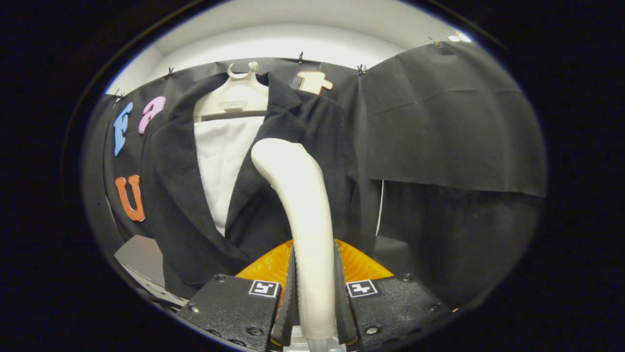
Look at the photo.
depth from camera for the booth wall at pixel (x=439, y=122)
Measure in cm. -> Approx. 37.5 centimetres
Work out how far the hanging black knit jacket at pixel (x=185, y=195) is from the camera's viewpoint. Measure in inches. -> Approx. 5.2 inches
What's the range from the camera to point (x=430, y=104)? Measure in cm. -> Approx. 39.0 centimetres
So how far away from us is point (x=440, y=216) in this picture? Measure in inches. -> Approx. 18.2 inches
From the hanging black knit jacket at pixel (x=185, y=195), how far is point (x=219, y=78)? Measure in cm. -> Approx. 23.7 centimetres
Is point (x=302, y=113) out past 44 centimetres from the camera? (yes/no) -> No
